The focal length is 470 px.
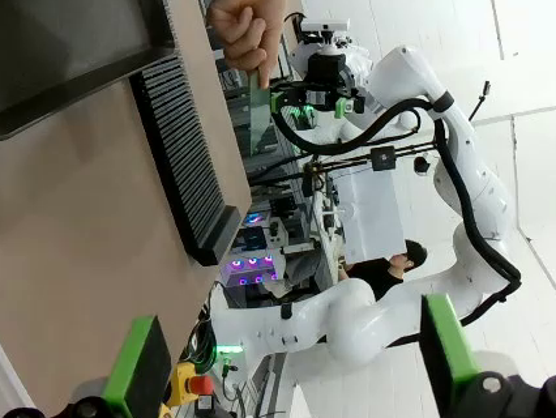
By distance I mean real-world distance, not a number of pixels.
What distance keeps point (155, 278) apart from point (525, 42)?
431.5 centimetres

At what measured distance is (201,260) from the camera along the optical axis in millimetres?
776

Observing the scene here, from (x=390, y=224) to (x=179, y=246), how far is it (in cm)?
229.4

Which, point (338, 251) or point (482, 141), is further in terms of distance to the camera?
point (482, 141)

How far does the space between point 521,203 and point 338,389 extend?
269.5cm

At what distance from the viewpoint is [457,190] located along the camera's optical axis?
827mm

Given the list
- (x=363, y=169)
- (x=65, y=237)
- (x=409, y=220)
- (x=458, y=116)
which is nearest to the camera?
(x=65, y=237)

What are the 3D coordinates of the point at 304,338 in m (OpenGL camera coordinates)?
(0.060, -0.293, -1.040)

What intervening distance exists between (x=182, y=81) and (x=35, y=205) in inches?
17.48

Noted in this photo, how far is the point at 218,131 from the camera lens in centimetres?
101.1

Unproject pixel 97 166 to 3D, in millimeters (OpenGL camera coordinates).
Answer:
(-223, 51, -555)

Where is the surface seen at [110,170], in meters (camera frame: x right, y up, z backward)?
(-0.215, 0.048, -0.581)

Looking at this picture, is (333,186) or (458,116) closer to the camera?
(458,116)

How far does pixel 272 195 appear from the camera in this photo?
112.65 inches

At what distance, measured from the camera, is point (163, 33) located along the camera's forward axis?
705 millimetres

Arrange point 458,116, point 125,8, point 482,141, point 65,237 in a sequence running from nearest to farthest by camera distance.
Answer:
point 65,237 → point 125,8 → point 458,116 → point 482,141

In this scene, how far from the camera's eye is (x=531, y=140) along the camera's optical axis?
4203 mm

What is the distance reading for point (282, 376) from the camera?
149.5cm

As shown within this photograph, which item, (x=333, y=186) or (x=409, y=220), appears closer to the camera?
(x=333, y=186)

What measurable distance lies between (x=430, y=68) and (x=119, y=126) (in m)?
0.54

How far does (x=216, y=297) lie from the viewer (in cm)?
111.9

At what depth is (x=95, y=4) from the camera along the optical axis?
0.56 meters

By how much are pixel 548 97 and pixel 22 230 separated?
470.3 centimetres
